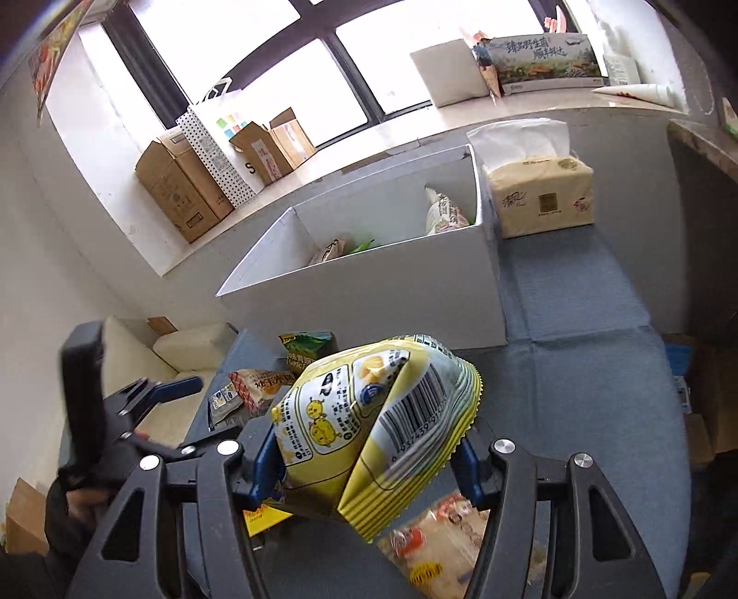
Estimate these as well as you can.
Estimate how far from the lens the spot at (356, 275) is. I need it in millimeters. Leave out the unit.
210
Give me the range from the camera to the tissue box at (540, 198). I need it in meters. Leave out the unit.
0.257
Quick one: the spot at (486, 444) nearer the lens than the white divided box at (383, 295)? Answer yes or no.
yes
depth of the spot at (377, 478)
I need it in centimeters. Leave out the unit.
6.4
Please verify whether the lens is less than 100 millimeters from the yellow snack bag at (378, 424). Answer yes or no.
yes
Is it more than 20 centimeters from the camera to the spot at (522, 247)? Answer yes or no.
yes
